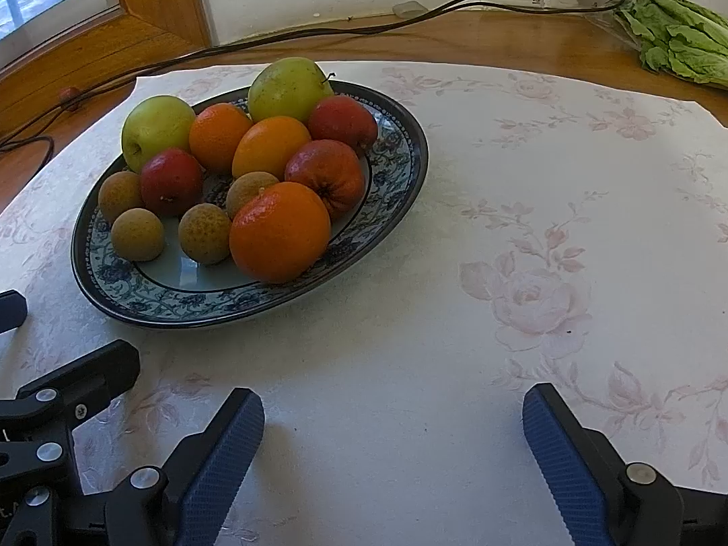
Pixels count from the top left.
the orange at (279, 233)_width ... 4 cm
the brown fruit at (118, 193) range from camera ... 16 cm
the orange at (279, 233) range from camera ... 13 cm
